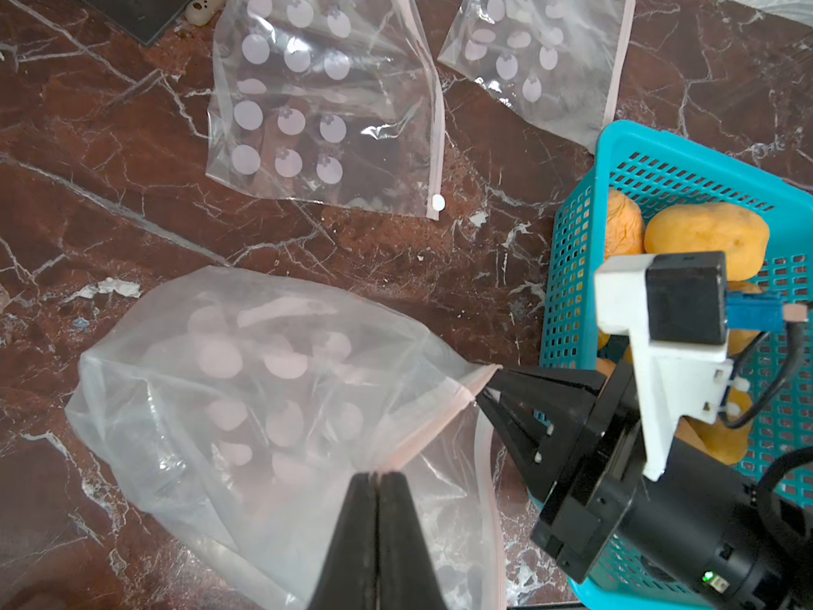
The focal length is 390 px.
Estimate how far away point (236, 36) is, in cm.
36.6
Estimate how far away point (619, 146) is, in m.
0.340
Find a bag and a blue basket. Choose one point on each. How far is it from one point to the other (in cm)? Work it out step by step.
Bag: at (325, 107), depth ≈ 37.5 cm
Blue basket: at (651, 165), depth ≈ 35.9 cm
Difference in the image plane ≈ 31.0 cm
Depth difference = 37.5 - 35.9 = 1.6 cm
Total distance = √(difference in the image plane² + depth difference²) = √(31.0² + 1.6²) = 31.0 cm
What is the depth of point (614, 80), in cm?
47.7
